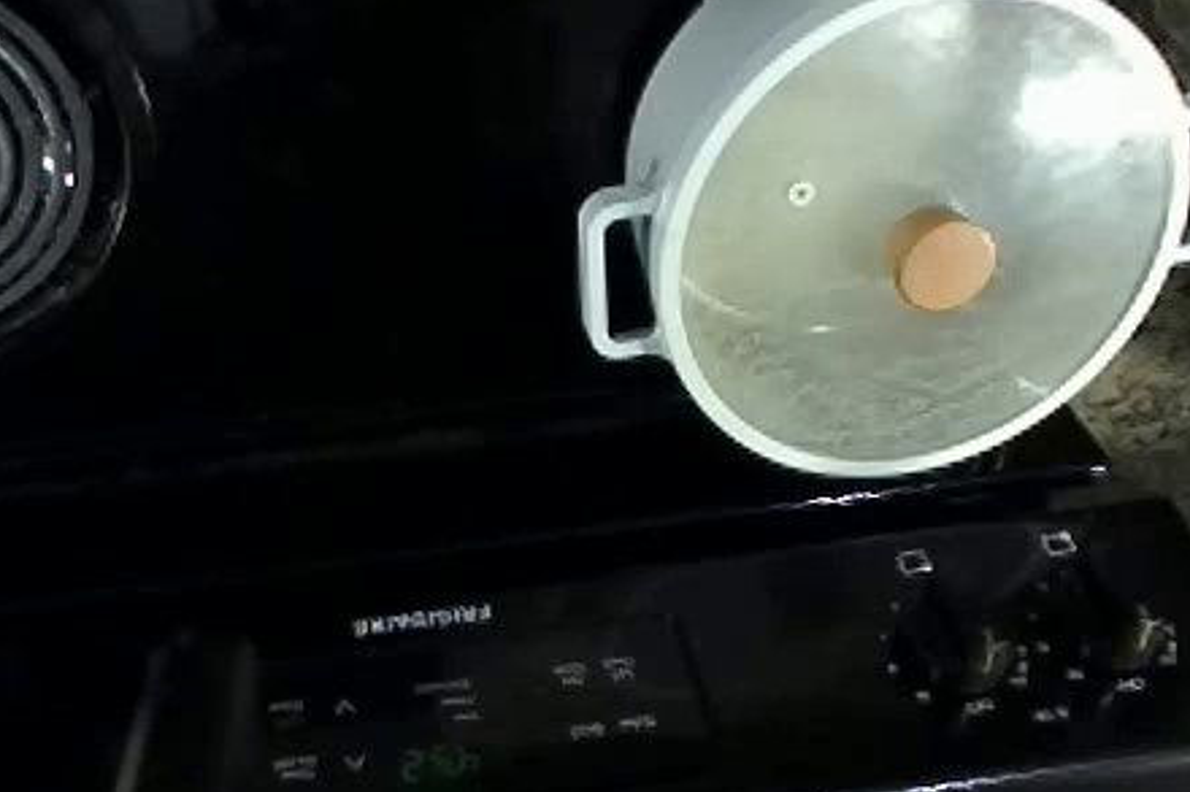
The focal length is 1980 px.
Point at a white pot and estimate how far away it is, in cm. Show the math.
Pixel: (893, 85)
Edge pixels: (664, 60), (1120, 347)
Apparent span = sqrt((1120 - 664)^2 + (347 - 60)^2) = 539 px
True span: about 24.1 cm
Distance = focal length * true span / apparent span = 1980 * 24.1 / 539 = 88.5 cm
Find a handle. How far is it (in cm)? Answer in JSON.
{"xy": [617, 206], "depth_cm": 82.3}
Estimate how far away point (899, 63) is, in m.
0.84
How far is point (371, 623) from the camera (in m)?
0.93
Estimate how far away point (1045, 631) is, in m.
0.94
